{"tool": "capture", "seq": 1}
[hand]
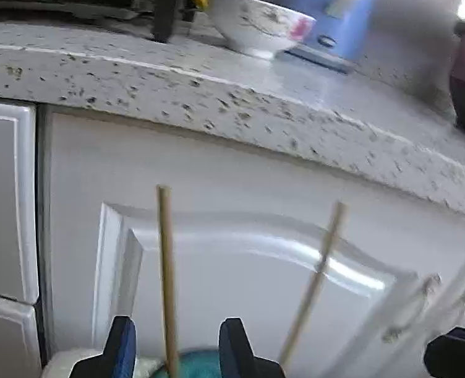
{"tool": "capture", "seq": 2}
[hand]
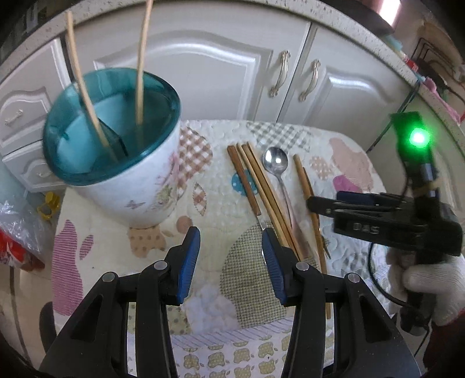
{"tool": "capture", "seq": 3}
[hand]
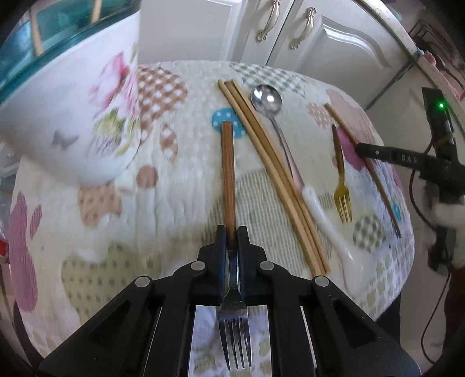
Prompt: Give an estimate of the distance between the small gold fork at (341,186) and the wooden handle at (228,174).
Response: approx 13.1 centimetres

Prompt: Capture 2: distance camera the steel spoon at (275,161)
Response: I'd say 24.4 centimetres.

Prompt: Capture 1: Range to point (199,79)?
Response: 25.0 centimetres or so.

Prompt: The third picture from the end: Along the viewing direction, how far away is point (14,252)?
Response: Looks like 31.1 centimetres.

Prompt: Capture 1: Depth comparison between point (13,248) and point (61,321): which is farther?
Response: Point (61,321) is more distant.

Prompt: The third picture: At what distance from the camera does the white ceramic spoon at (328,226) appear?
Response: 15.0 centimetres.

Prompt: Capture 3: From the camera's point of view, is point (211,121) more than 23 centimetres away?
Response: No.

